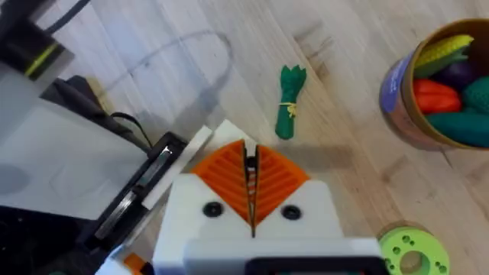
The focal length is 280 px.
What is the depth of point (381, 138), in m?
0.385
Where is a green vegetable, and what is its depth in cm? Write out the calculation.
Location: (289, 101)
Endpoints: (286, 139), (294, 66)
Span in pixels = sqrt((294 - 286)^2 + (139 - 66)^2) = 73 px
True span ≈ 9.7 cm
Depth = focal length * true span / span in pixels = 280 * 9.7 / 73 = 37.2 cm
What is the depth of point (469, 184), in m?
0.378
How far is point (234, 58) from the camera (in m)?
0.399
